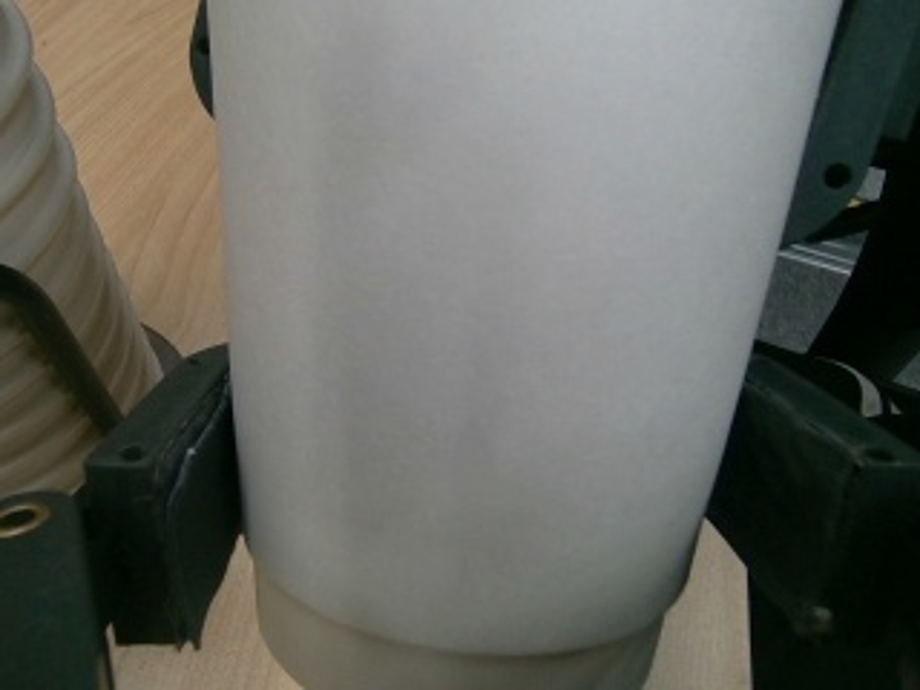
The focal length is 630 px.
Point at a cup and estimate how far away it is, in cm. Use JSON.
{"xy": [484, 314], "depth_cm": 5.7}
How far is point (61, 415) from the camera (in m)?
0.145
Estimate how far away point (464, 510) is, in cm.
6.4
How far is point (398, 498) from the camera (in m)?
0.065
